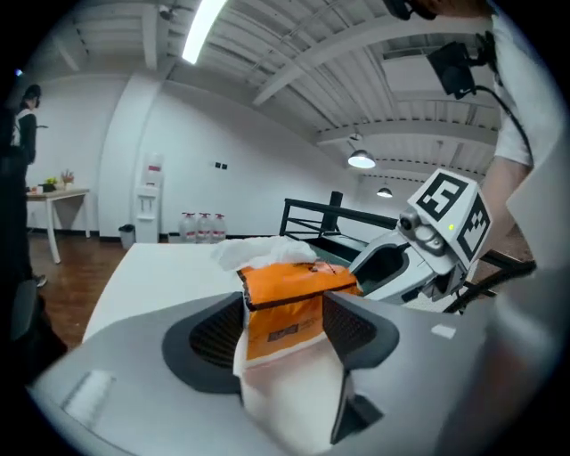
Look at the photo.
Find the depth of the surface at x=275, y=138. About 8.5 ft
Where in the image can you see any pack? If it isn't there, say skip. x=286, y=299
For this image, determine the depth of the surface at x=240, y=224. About 8.4 ft
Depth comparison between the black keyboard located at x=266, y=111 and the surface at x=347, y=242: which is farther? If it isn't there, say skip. skip
